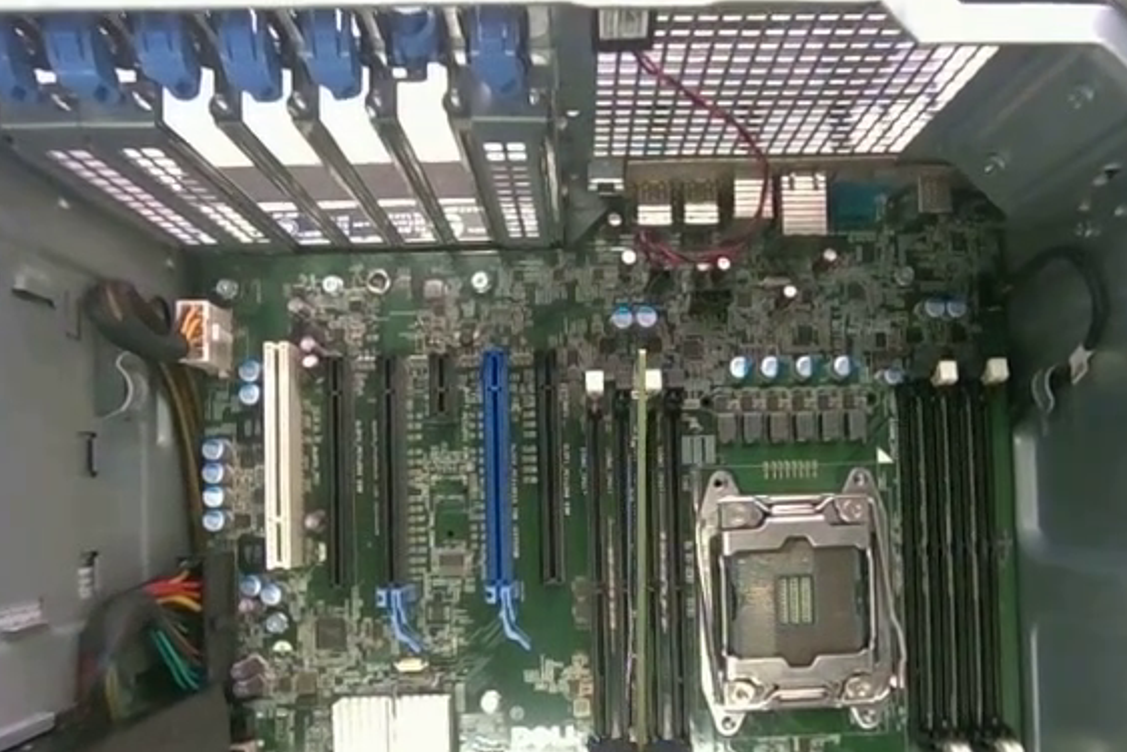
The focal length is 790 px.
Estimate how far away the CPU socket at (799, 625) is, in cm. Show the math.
Actual size ~ 8.3 cm
Edges: (795, 495), (803, 707)
Size in pixels = sqrt((803 - 795)**2 + (707 - 495)**2) = 212 px
Distance from the camera = focal length * actual size / size in pixels = 790 * 8.3 / 212 = 30.9 cm
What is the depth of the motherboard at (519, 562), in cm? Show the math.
Actual size ~ 30.5 cm
Edges: (241, 575), (1011, 541)
Size in pixels = sqrt((1011 - 241)**2 + (575 - 541)**2) = 771 px
Distance from the camera = focal length * actual size / size in pixels = 790 * 30.5 / 771 = 31.3 cm
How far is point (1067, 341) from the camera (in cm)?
28.3
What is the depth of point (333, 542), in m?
0.30
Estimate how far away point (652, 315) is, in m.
0.31
